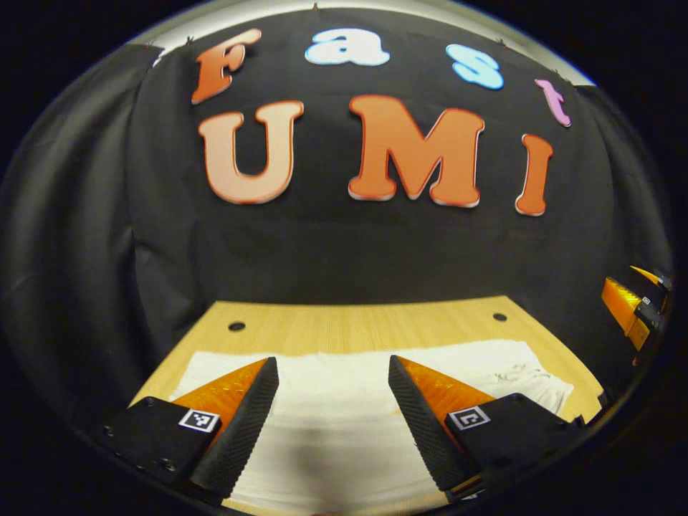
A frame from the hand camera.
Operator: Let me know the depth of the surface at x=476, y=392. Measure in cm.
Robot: Roughly 7.9 cm
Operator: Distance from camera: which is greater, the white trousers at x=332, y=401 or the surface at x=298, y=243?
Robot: The surface at x=298, y=243
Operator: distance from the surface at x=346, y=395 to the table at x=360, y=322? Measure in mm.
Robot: Roughly 281 mm
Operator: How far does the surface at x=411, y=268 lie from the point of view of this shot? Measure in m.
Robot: Roughly 0.648 m
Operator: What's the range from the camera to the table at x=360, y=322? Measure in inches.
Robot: Roughly 24.0 in
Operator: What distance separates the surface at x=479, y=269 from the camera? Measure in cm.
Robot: Roughly 63.5 cm
